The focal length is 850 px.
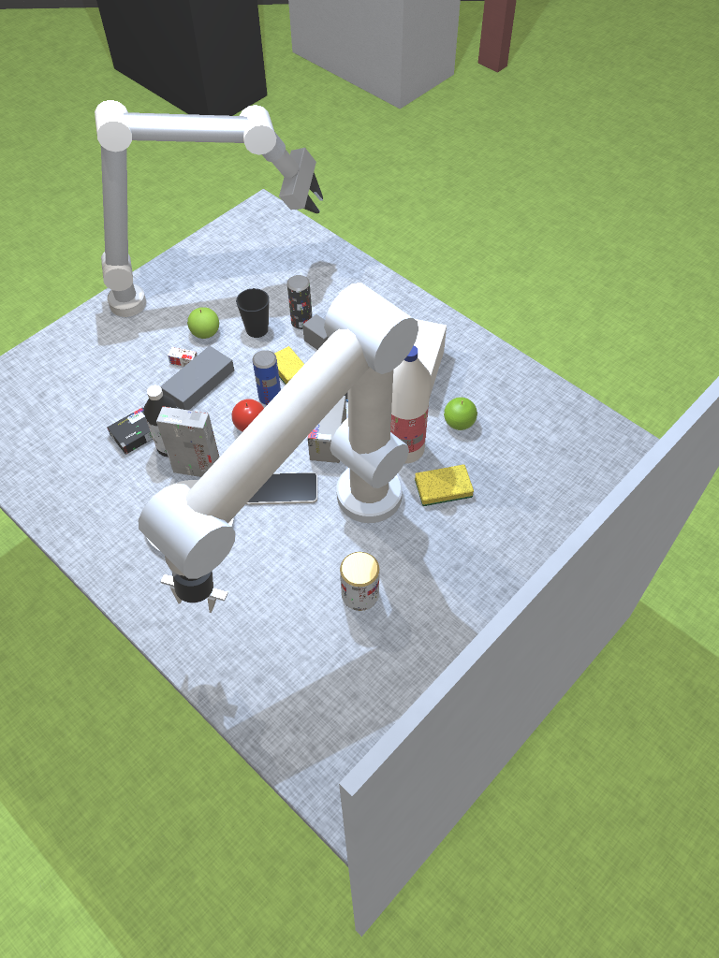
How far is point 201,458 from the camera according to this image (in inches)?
69.87

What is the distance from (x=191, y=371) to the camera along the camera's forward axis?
1.96 m

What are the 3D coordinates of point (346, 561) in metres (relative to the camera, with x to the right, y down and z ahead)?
(-0.024, 0.155, 1.592)

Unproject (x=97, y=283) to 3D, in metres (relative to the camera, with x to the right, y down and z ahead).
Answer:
(-0.995, -0.742, 3.236)

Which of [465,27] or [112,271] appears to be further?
[465,27]

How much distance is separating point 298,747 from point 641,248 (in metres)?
2.58

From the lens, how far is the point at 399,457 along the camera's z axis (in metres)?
1.65

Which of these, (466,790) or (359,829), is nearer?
(359,829)

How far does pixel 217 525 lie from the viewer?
1309mm

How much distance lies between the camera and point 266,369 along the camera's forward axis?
1.84 metres

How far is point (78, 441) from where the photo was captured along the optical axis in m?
1.89

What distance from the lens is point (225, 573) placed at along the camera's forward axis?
67.07 inches

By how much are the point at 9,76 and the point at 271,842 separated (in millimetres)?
3703

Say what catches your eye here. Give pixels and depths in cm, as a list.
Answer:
- box (198, 378): 194.4 cm

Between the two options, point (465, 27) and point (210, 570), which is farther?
point (465, 27)

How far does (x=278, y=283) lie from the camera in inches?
85.43

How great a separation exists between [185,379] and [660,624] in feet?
4.89

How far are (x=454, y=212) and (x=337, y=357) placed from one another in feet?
7.61
